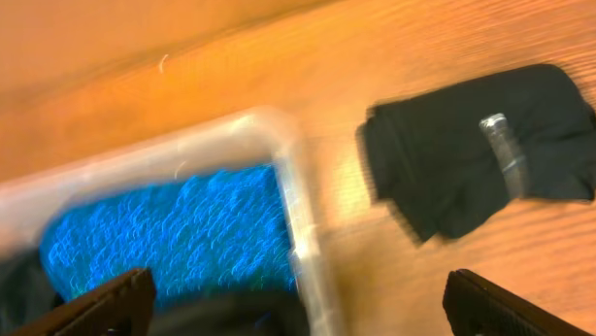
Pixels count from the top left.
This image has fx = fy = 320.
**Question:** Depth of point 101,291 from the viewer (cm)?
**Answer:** 7.4 cm.

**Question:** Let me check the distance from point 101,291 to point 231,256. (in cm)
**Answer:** 14.9 cm.

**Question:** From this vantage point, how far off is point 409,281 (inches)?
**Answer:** 12.0 in.

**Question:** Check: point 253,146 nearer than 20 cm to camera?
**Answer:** Nope.

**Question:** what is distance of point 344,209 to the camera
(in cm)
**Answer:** 32.9 cm.

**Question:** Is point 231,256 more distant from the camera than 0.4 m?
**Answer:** Nope.

